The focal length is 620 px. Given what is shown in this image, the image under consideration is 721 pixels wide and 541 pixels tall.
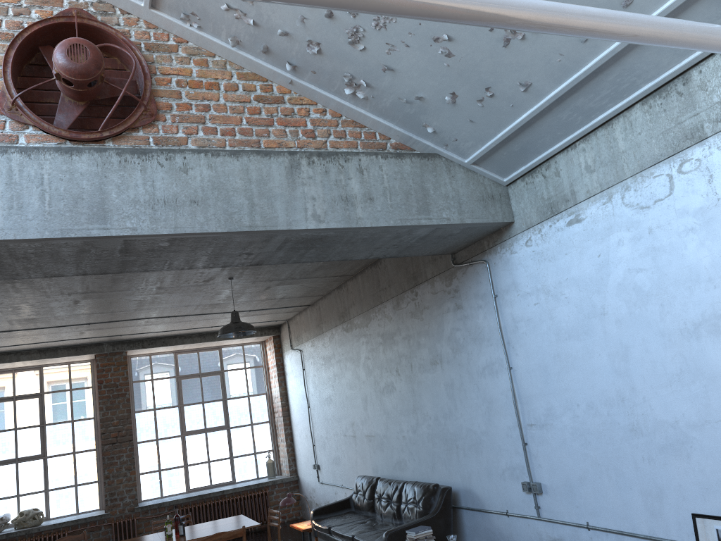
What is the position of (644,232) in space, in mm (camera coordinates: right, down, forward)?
(1996, -265, 4388)

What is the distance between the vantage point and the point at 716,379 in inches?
155

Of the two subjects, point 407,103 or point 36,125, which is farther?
point 407,103

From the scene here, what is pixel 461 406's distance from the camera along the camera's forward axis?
266 inches

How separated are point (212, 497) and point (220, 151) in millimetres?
9041

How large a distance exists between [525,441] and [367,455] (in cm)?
393

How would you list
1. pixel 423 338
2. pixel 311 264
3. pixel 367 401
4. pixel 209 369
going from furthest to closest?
pixel 209 369, pixel 367 401, pixel 311 264, pixel 423 338

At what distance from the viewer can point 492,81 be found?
181 inches

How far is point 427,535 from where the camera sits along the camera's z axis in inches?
239

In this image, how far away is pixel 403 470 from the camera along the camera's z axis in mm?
8166

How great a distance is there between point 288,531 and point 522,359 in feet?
24.1

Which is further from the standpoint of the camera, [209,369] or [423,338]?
[209,369]

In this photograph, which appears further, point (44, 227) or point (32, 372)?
point (32, 372)

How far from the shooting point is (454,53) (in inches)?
175

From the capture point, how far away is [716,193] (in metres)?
3.87

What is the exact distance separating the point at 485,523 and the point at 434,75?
451cm

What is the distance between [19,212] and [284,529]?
9.08 m

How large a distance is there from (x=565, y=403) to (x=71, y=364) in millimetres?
10296

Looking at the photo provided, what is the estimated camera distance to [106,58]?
503 centimetres

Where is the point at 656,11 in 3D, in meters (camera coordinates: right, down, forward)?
(1.74, -1.52, 3.68)

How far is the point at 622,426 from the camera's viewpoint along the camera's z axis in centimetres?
469

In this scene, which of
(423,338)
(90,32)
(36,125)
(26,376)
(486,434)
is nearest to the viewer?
(36,125)

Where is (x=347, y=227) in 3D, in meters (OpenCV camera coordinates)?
(-0.11, -0.35, 5.07)
